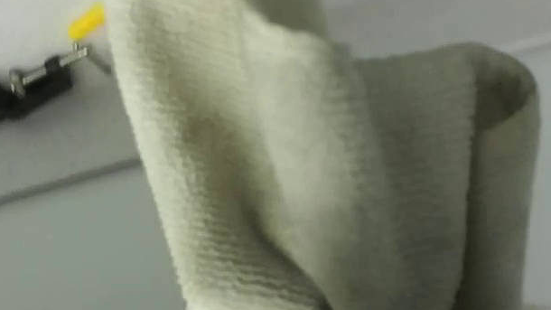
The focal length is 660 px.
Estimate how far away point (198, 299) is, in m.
0.16
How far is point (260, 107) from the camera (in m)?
0.15
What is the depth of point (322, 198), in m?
0.14
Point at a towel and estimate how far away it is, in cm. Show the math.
Pixel: (339, 164)
Edge pixels: (149, 182), (538, 116)
Apparent size = √((538 - 149)² + (182 - 116)²) = 395 px
Actual size ≈ 8.9 cm
Depth = focal length · actual size / apparent size = 660 · 8.9 / 395 = 14.9 cm
